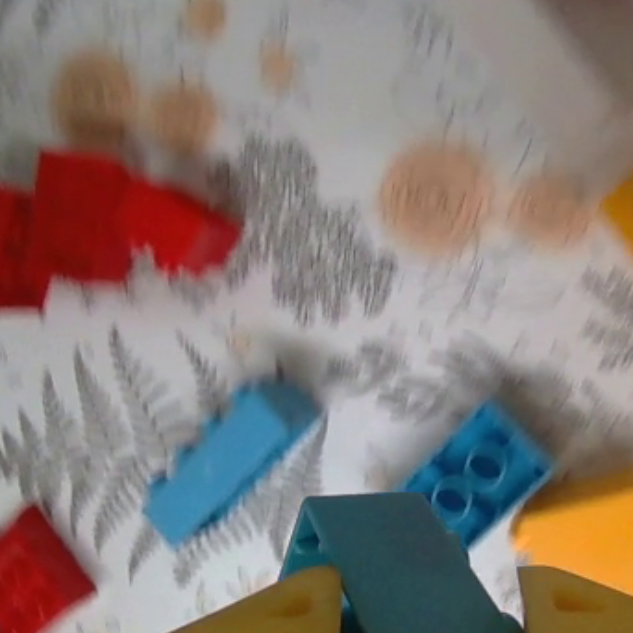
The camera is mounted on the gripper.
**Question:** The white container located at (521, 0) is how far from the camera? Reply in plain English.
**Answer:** The camera is separated from the white container located at (521, 0) by 203 millimeters.

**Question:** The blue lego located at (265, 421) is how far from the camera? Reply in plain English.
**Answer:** The camera is separated from the blue lego located at (265, 421) by 241 millimeters.

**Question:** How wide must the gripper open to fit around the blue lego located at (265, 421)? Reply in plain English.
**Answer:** In reality, the blue lego located at (265, 421) is 25 millimeters wide.

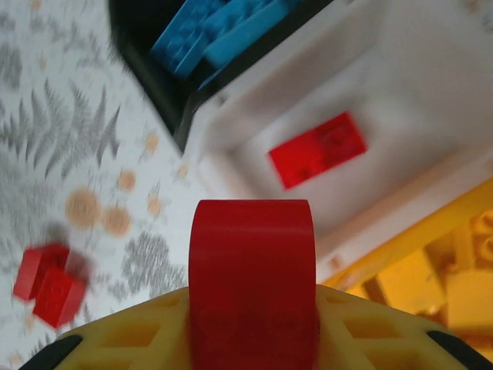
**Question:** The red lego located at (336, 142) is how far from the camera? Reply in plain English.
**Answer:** The camera is separated from the red lego located at (336, 142) by 205 millimeters.

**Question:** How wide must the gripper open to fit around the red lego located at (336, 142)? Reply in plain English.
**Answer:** In reality, the red lego located at (336, 142) is 30 millimeters wide.

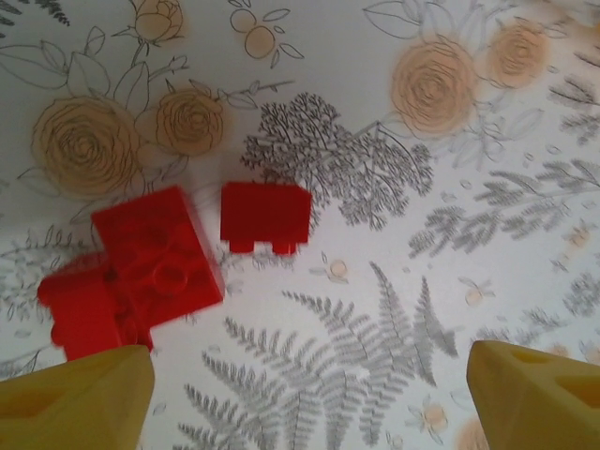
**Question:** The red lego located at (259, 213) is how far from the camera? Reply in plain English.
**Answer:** The camera is separated from the red lego located at (259, 213) by 128 millimeters.

